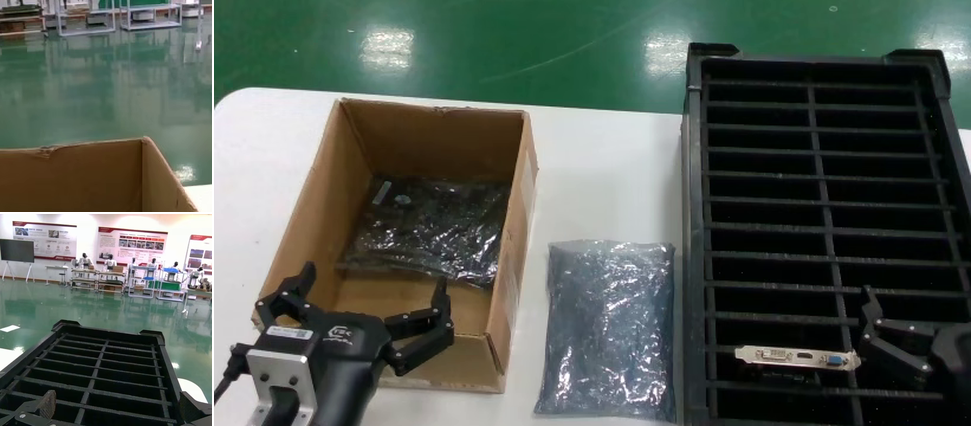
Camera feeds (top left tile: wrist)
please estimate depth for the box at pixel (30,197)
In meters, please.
0.5m
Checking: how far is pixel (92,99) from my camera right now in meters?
3.8m
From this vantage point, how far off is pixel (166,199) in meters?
0.4m
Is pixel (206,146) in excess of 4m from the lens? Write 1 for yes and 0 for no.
0
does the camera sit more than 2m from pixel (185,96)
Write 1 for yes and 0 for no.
1
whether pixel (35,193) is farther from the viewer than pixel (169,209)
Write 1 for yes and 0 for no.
1
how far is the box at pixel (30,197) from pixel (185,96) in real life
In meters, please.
3.4m
